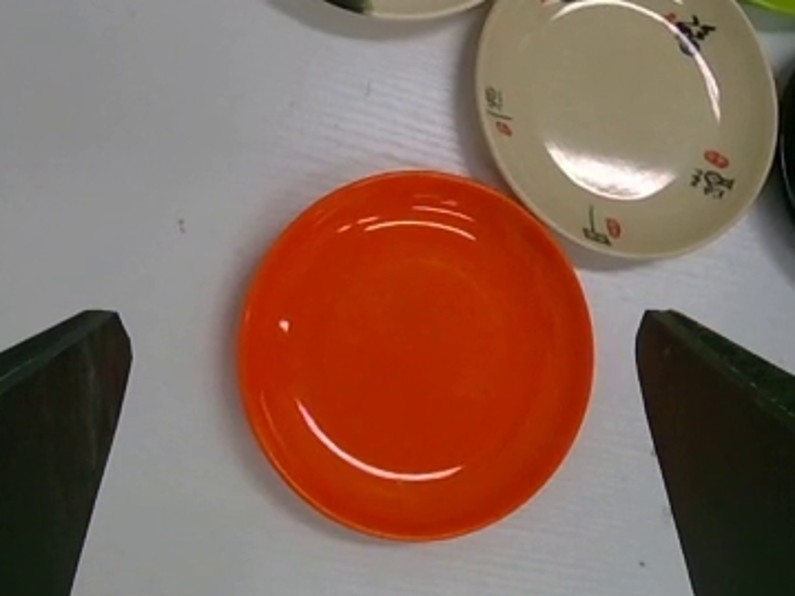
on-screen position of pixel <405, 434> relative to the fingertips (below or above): below
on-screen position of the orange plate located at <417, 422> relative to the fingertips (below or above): below
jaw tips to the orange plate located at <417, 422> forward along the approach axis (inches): 3.3
